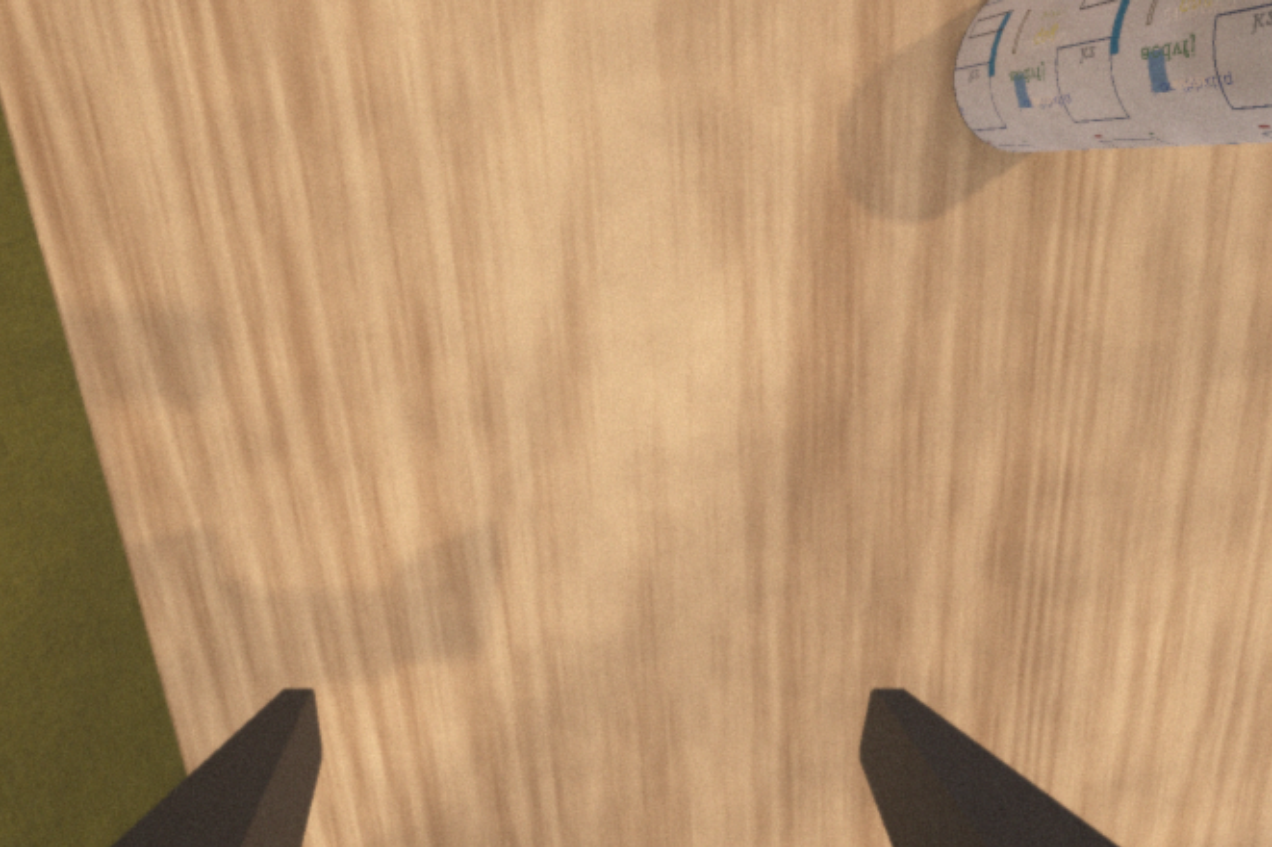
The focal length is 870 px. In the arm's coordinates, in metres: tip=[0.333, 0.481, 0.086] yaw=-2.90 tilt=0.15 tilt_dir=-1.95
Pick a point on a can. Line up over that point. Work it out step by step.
Can: at (1144, 74)
Going straight down, the gripper lands at: (516, 434)
Offset right in the image ≈ 0.147 m
Offset up in the image ≈ 0.111 m
Image right, in the arm's axes = (cos(yaw), sin(yaw)) = (cos(-2.90), sin(-2.90)) = (-0.971, -0.239)
Image up, in the arm's axes = (-sin(yaw), cos(yaw)) = (0.239, -0.971)
Move = offset right × image right + offset up × image up = 0.147 × (-0.971, -0.239) + 0.111 × (0.239, -0.971) = (-0.116, -0.143) m
Goal = tip + move = (0.333, 0.481) + (-0.116, -0.143) = (0.217, 0.338) m
Length of the move = √((-0.116)² + (-0.143)²) = 0.184 m
Lined up to begin with (within 0.02 m)? 0.184 ≥ 0.02, so no
